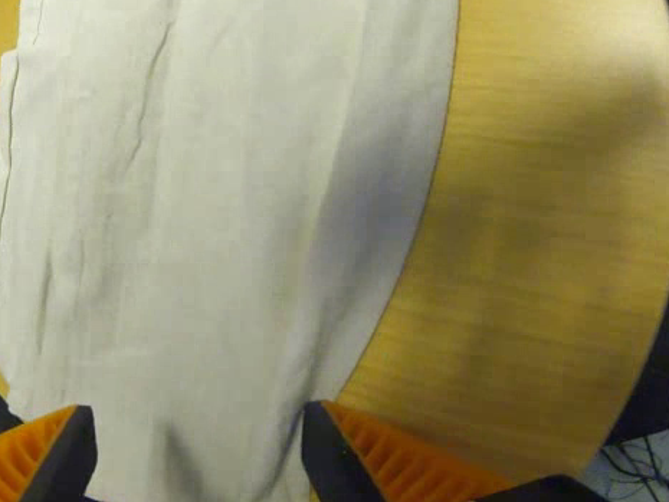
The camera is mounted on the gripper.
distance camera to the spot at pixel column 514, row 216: 13.1 cm
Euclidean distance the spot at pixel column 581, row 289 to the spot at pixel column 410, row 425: 7.4 cm
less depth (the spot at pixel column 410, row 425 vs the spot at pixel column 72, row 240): the spot at pixel column 410, row 425
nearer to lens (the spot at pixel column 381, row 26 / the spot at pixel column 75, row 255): the spot at pixel column 381, row 26
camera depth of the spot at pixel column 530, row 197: 12.8 cm
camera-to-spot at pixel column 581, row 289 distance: 12.2 cm
